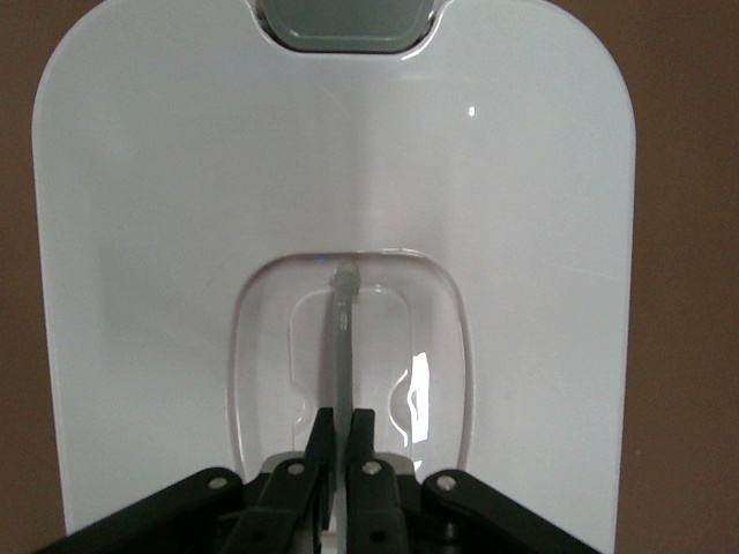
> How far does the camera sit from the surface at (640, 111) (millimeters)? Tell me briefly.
The surface at (640, 111) sits 330 millimeters from the camera.
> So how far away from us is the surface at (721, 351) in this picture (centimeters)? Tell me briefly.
The depth of the surface at (721, 351) is 34.8 centimeters.
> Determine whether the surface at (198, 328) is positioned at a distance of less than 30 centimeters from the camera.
Yes
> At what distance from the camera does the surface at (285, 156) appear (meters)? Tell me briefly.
The range from the camera to the surface at (285, 156) is 0.176 meters.
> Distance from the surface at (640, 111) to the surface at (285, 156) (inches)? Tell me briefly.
The surface at (285, 156) and the surface at (640, 111) sit about 11.4 inches from each other.
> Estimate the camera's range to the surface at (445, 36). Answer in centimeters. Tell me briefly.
The surface at (445, 36) is at a depth of 17.1 centimeters.
